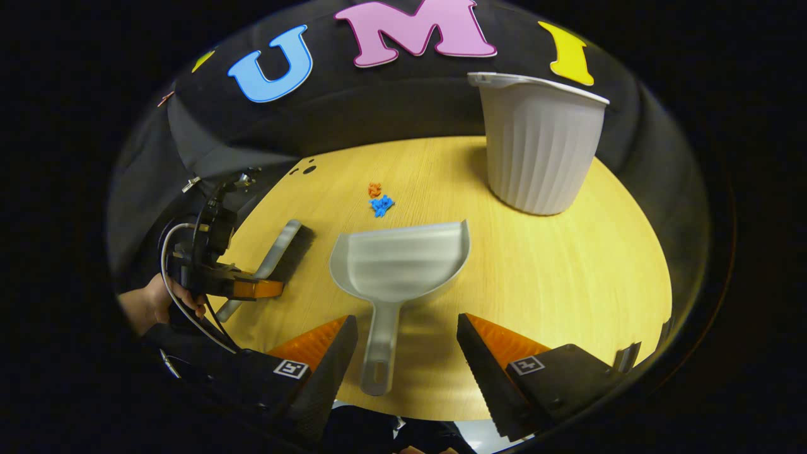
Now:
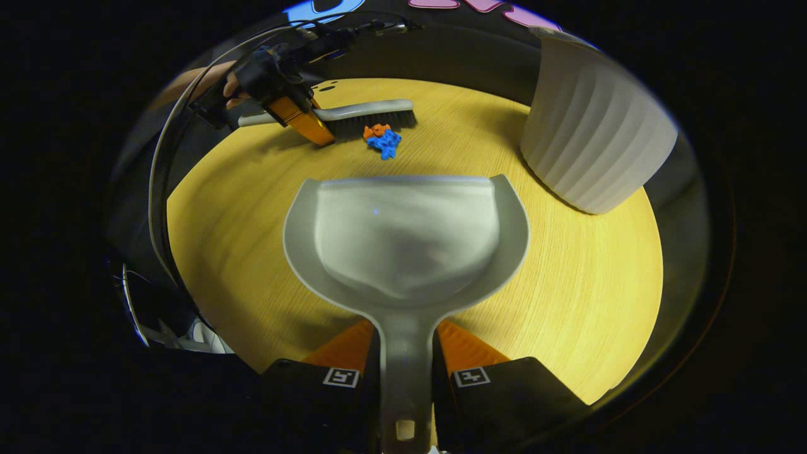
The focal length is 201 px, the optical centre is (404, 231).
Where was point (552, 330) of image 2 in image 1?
[563, 299]
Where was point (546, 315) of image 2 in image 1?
[554, 291]
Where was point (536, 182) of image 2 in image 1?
[510, 207]
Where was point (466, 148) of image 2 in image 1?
[453, 200]
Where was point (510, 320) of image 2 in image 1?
[530, 302]
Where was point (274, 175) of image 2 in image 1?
[314, 258]
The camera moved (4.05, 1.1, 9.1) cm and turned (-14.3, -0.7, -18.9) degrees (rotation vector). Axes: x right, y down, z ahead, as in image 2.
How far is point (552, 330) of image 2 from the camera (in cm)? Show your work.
In image 1: (563, 299)
Lens distortion: too large to triangulate
Estimated depth ≈ 12.9 cm
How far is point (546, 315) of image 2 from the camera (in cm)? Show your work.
In image 1: (554, 291)
Lens distortion: too large to triangulate
Estimated depth ≈ 13.8 cm
